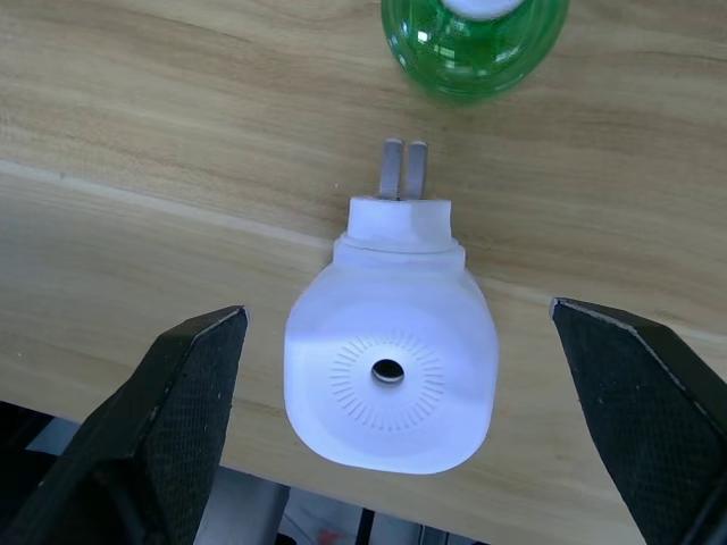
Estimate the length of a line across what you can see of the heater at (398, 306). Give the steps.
Real size: about 4.7 cm
Edge pixels: (301, 295), (492, 317)
Size in the image = sqrt((492 - 301)^2 + (317 - 295)^2) = 192 px
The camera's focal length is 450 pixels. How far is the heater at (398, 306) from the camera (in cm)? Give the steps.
Depth = focal length * real size / size in the image = 450 * 4.7 / 192 = 11.0 cm
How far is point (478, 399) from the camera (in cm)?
10.4
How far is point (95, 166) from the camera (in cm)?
15.7
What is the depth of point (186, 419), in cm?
7.0
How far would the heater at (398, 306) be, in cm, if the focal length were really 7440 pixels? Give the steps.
Depth = focal length * real size / size in the image = 7440 * 4.7 / 192 = 182.1 cm
